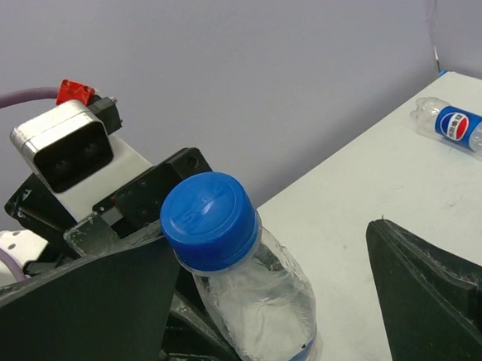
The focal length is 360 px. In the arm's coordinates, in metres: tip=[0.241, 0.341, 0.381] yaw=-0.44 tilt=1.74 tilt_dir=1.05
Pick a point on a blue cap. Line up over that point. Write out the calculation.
Blue cap: at (208, 212)
Spot straight below the gripper: below the picture
Gap right in the picture ≈ -0.006 m
Gap up in the picture ≈ -0.022 m, after correcting for the viewing angle (in raw pixels, the point is above the landing spot)
Picture right, in the arm's axes = (cos(yaw), sin(yaw)) = (cos(-0.44), sin(-0.44)) = (0.905, -0.426)
Picture up, in the arm's axes = (-sin(yaw), cos(yaw)) = (0.426, 0.905)
Move = gap right × picture right + gap up × picture up = -0.006 × (0.905, -0.426) + (-0.022) × (0.426, 0.905) = (-0.015, -0.017) m
Goal = tip + move = (0.241, 0.341) + (-0.015, -0.017) = (0.226, 0.324) m
Distance to move = √((-0.015)² + (-0.017)²) = 0.023 m
Lined up before the move (within 0.02 m)? 0.023 ≥ 0.02, so no
